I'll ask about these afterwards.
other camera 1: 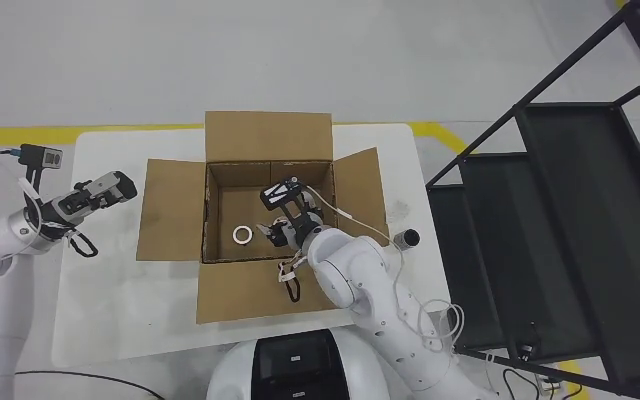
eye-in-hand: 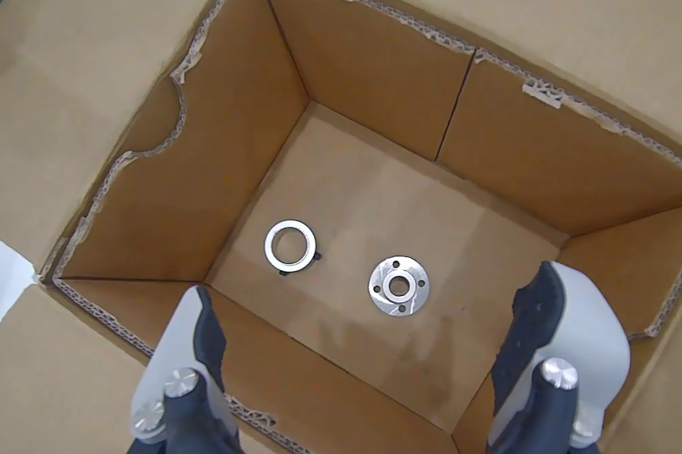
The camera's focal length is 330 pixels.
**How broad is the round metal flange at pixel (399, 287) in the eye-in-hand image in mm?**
58 millimeters

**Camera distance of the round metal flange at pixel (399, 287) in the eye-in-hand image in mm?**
314 millimeters

